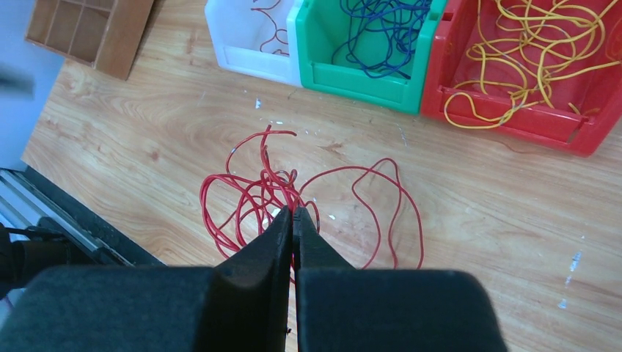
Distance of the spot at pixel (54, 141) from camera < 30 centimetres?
No.
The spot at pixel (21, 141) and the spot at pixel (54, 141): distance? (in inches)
5.3 inches.
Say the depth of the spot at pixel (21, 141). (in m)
0.618 metres.
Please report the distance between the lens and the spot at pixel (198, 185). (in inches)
15.4 inches.
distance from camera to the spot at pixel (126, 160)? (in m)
0.461 metres.
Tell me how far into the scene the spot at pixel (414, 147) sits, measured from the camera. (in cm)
29.3 centimetres.
